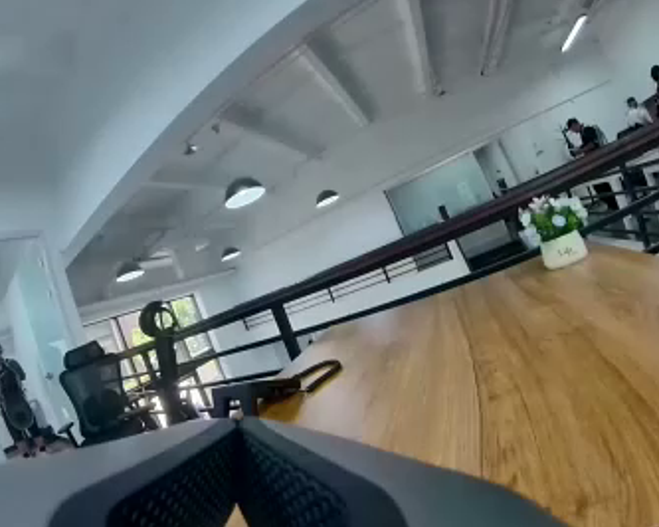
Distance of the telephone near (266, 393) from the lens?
Around 0.598 meters.
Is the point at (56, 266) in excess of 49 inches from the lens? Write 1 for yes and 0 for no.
1
